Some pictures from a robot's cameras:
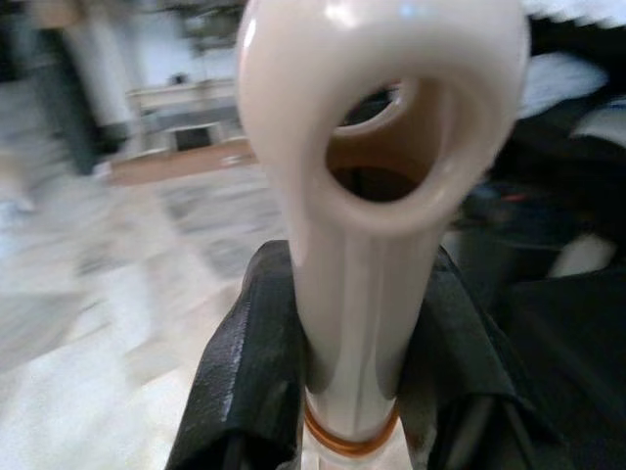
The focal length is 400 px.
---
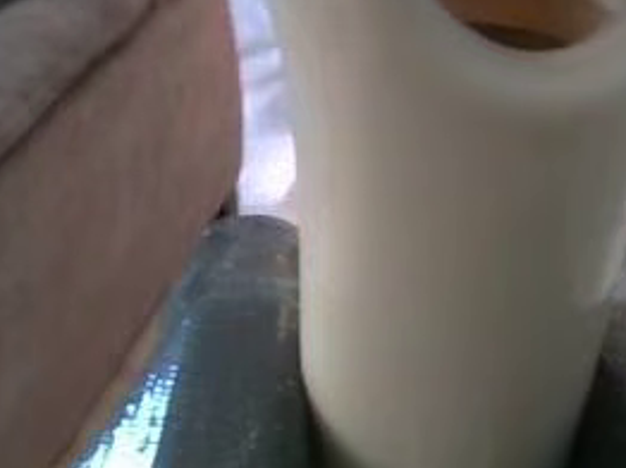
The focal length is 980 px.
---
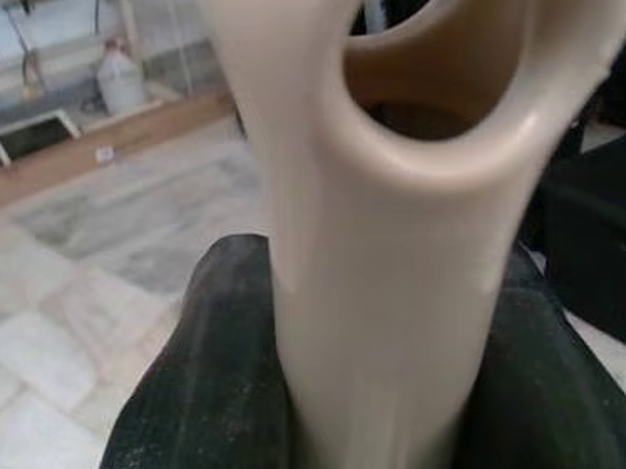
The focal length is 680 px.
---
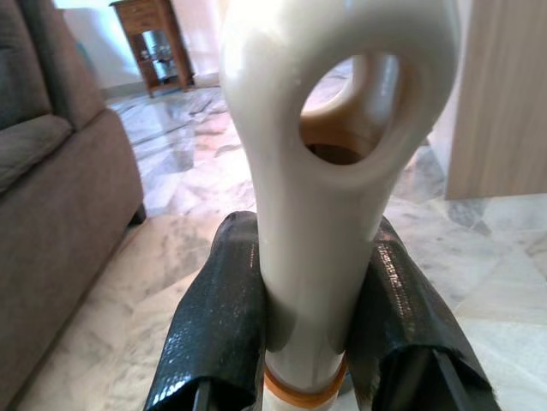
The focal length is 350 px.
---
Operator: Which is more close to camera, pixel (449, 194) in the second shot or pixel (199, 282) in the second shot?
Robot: pixel (449, 194) in the second shot
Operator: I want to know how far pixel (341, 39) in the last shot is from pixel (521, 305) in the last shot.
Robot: about 105.9 cm
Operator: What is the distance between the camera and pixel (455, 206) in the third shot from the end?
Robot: about 5.6 cm
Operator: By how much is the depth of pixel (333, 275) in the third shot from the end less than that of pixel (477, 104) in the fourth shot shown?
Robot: 91.3 cm
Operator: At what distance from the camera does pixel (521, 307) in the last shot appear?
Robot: about 87.0 cm
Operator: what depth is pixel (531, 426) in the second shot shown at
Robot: about 6.4 cm
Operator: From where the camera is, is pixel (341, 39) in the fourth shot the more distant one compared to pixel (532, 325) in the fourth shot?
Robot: no
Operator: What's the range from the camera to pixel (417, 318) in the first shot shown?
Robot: about 7.0 cm
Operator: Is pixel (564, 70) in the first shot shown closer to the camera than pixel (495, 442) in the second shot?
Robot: no
